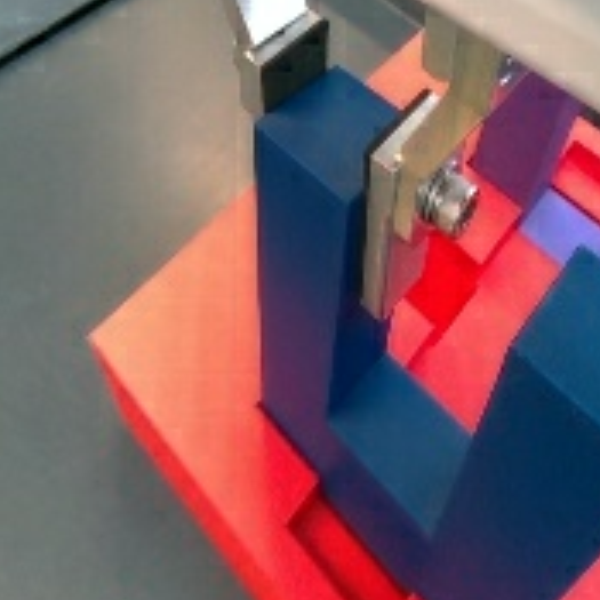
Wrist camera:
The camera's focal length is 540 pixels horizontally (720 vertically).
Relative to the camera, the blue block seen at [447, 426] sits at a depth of 17.6 centimeters.
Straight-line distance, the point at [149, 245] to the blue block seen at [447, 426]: 18.7 centimeters.
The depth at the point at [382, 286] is 13.9 centimeters.
